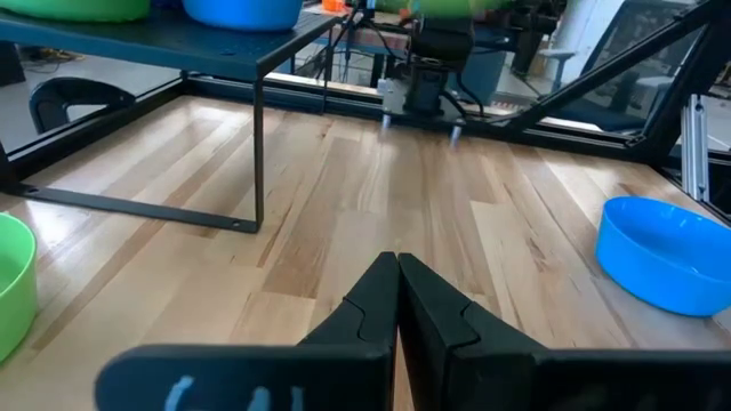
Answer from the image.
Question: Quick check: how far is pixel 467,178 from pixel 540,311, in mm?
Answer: 205mm

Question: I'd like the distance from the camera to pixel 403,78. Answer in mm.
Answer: 564mm

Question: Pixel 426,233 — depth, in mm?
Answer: 334mm

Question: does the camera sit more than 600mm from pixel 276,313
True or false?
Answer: False

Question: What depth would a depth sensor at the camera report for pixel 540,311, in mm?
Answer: 270mm

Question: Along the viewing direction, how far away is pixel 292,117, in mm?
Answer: 534mm

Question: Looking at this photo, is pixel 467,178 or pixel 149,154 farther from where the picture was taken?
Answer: Pixel 467,178

